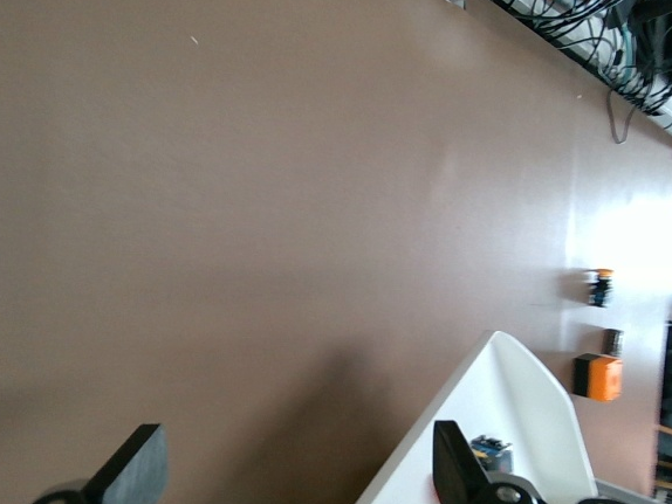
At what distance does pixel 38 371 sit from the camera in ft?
1.00

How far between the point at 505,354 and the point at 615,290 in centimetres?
80.6

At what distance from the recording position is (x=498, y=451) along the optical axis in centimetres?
41.5

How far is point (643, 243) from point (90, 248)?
130.2 cm

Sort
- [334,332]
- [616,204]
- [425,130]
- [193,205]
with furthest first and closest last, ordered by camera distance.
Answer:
1. [616,204]
2. [425,130]
3. [334,332]
4. [193,205]

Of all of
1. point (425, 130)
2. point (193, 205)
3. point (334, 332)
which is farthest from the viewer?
point (425, 130)

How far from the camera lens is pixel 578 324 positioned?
928 millimetres

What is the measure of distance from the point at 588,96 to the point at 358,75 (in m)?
0.63

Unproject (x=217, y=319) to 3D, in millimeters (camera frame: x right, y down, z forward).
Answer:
(-103, 59, 390)

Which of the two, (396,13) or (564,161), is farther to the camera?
(564,161)

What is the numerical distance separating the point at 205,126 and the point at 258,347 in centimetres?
20.1

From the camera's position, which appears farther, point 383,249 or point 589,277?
point 589,277

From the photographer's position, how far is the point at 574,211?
87.7 cm

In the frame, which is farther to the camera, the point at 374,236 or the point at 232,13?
the point at 374,236

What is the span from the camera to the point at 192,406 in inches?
14.95

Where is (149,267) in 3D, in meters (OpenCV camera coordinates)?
(-0.145, 0.012, 0.350)

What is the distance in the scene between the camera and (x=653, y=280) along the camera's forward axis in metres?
1.26

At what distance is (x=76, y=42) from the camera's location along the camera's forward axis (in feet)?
1.01

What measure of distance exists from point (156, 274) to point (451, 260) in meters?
0.39

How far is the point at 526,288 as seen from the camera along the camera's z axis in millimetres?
765

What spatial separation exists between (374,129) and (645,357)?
119.4 cm

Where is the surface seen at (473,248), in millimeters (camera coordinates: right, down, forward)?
(196, -5, 649)

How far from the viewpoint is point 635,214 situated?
1.12m
